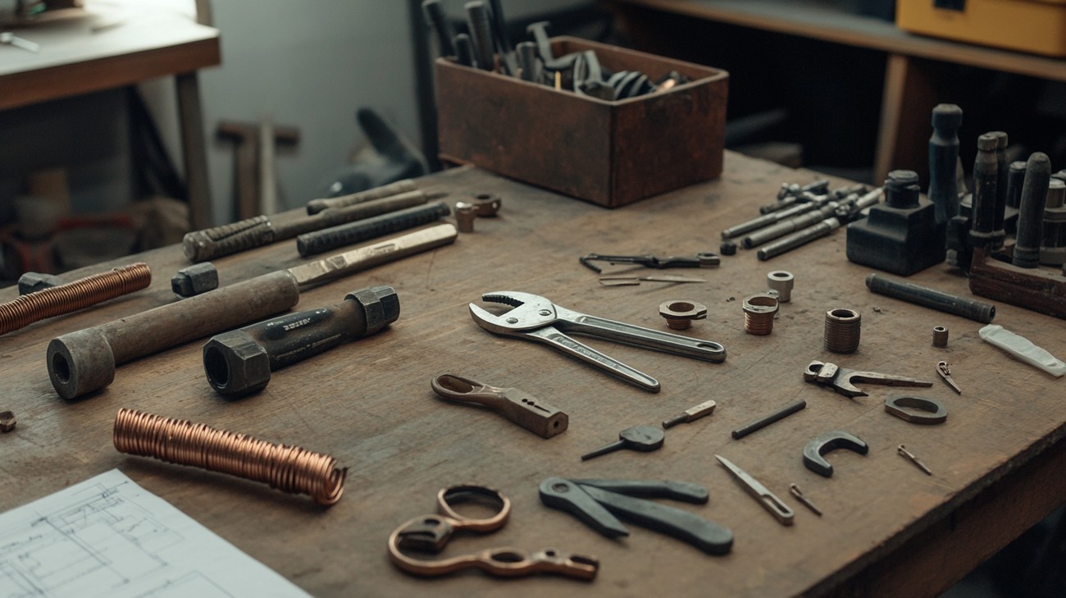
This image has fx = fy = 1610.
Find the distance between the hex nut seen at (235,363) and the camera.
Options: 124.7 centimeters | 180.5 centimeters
124.7 centimeters

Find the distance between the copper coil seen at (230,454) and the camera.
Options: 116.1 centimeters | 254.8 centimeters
116.1 centimeters

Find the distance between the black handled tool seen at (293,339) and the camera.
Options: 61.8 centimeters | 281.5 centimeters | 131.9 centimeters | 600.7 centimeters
131.9 centimeters

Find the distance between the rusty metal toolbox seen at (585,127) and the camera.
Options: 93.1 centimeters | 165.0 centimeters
165.0 centimeters

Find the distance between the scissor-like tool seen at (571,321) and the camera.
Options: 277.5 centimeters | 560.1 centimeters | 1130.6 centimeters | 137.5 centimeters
137.5 centimeters

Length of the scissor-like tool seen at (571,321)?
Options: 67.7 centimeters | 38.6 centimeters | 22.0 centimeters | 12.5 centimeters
22.0 centimeters

